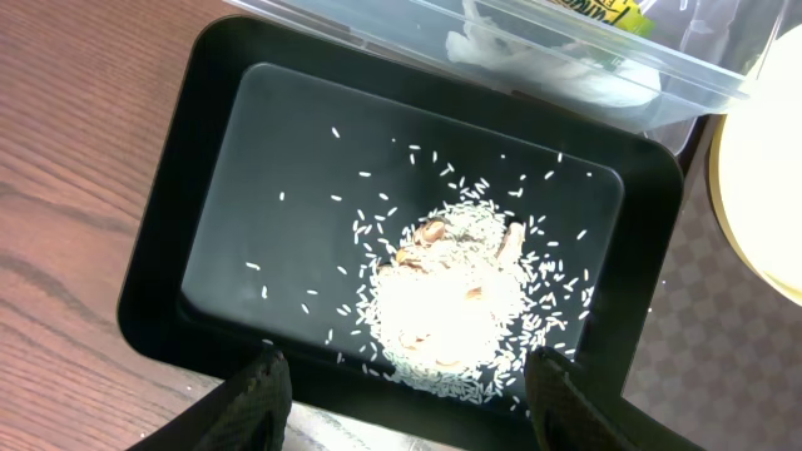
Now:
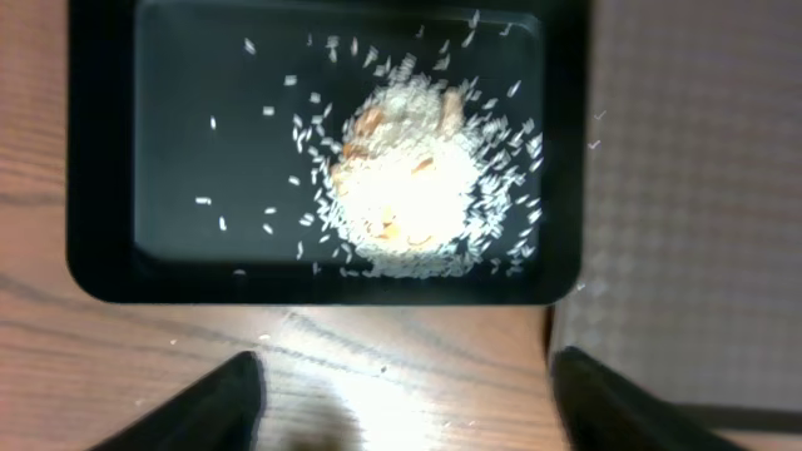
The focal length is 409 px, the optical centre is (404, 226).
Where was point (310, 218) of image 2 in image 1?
[347, 309]
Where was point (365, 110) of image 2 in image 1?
[429, 219]
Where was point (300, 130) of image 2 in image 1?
[360, 223]
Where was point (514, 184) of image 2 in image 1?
[557, 328]
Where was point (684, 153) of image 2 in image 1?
[747, 342]
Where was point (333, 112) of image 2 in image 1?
[397, 214]
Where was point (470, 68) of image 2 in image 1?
[541, 205]
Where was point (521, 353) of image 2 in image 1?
out of view
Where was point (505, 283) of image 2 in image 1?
[521, 426]
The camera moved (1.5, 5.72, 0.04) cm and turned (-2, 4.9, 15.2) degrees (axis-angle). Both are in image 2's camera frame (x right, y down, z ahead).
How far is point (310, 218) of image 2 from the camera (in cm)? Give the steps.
Same point in image 1: (347, 309)
Lens distortion: small
With the camera's turn undone = (347, 309) rotated by (2, -4.9, -15.2) degrees = (334, 312)
Shift in y = 312 − 218 = 94 px
Pixels from centre = 312 − 226 = 86 px
Depth = (focal length × move down − pixels from centre × move ahead) ÷ shift = (409 × 5.72 − 86 × 0.04) ÷ 94 = (2339.48 − 3.44) ÷ 94 = 2336.04 ÷ 94 = 24.9 cm
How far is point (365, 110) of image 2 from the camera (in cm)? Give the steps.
Same point in image 1: (429, 219)
Lens distortion: small
With the camera's turn undone = (429, 219) rotated by (2, -4.9, -15.2) degrees = (390, 203)
Shift in y = 203 − 110 = 93 px
Pixels from centre = 203 − 226 = -23 px
Depth = (focal length × move down − pixels from centre × move ahead) ÷ shift = (409 × 5.72 − (-23) × 0.04) ÷ 93 = (2339.48 − (-0.92)) ÷ 93 = 2340.4 ÷ 93 = 25.2 cm
